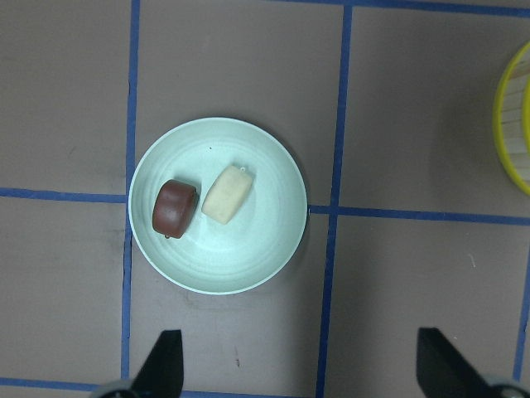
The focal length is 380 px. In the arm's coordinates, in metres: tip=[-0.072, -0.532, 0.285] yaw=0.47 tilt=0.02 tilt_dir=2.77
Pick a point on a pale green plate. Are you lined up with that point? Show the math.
Pale green plate: at (218, 259)
Where the gripper would land: (281, 226)
Gap right in the image ≈ -0.076 m
Gap up in the image ≈ -0.039 m
Image right, in the arm's axes = (cos(yaw), sin(yaw)) = (cos(0.47), sin(0.47)) = (0.892, 0.453)
Image up, in the arm's axes = (-sin(yaw), cos(yaw)) = (-0.453, 0.892)
Move = gap right × image right + gap up × image up = -0.076 × (0.892, 0.453) + (-0.039) × (-0.453, 0.892) = (-0.050, -0.069) m
Target = tip + move = (-0.072, -0.532) + (-0.050, -0.069) = (-0.122, -0.601) m
Distance to move = √((-0.050)² + (-0.069)²) = 0.085 m
Lined up (within 0.02 m)? 0.085 ≥ 0.02, so no
